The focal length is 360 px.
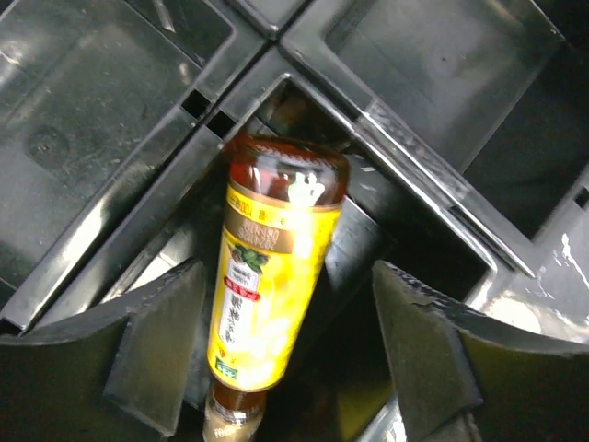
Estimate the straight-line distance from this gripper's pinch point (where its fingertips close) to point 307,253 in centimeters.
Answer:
2.3

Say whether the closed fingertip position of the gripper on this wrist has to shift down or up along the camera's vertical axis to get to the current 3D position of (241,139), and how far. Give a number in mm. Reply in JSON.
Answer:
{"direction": "up", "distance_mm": 48}

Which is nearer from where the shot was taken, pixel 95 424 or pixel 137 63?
pixel 95 424

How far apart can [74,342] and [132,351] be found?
2.2 cm

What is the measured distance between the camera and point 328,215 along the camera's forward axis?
127 millimetres

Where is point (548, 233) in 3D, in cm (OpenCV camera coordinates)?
(9.0, 0.3, 12.7)

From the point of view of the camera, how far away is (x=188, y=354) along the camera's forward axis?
126mm

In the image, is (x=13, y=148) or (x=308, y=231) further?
(x=13, y=148)

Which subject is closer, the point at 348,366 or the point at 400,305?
the point at 400,305

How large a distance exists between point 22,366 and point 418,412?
0.094 meters

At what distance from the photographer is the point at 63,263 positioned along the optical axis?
10.6cm

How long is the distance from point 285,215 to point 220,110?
0.039 m

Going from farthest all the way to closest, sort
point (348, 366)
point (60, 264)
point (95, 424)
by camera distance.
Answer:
point (348, 366)
point (60, 264)
point (95, 424)

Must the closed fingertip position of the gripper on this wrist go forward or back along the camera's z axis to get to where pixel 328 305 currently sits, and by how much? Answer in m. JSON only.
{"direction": "forward", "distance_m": 0.053}

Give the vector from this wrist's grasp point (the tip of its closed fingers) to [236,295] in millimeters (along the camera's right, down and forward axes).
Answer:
(-21, 7, -14)

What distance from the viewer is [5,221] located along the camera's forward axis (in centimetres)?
17.2

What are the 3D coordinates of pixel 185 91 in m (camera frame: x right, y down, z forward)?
(-0.033, -0.040, 0.108)

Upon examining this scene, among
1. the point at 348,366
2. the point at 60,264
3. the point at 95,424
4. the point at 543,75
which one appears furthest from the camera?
the point at 543,75

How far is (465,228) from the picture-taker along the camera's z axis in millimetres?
125

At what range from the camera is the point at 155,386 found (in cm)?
9.7

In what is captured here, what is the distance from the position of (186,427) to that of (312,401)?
0.224ft

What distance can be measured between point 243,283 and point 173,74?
11.5 centimetres

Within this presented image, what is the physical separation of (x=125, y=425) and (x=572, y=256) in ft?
0.871

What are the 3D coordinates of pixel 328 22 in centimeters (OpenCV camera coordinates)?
(1.0, -6.2, 10.9)

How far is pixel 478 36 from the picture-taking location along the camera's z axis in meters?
0.201

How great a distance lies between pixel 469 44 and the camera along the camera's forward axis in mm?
200

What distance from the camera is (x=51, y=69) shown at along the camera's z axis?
0.553 ft
